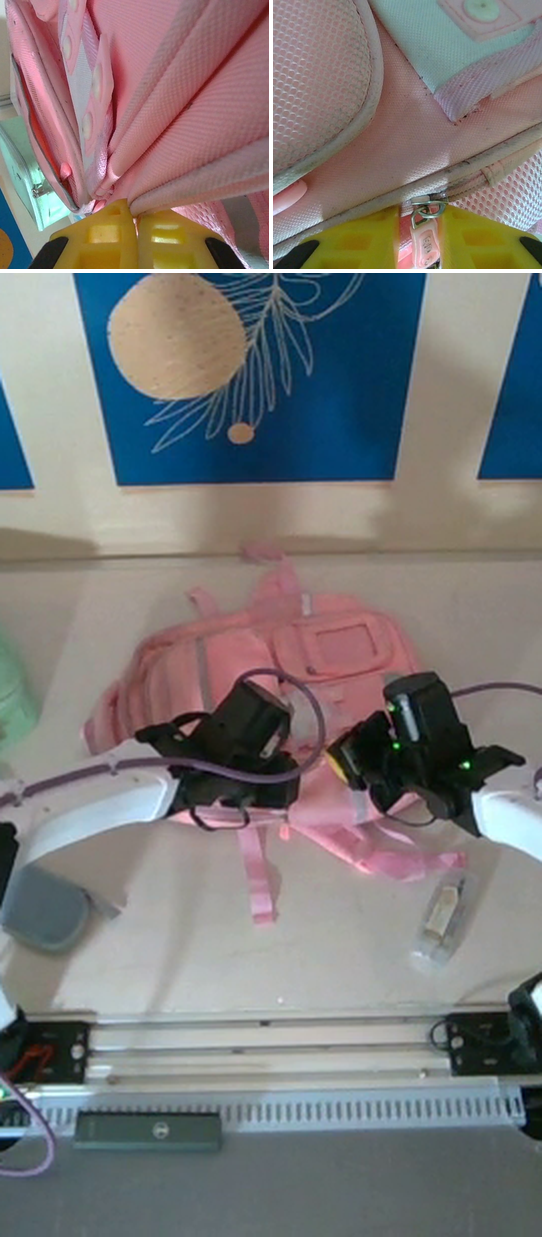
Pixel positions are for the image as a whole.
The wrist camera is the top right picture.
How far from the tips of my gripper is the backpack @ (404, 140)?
3.6 cm.
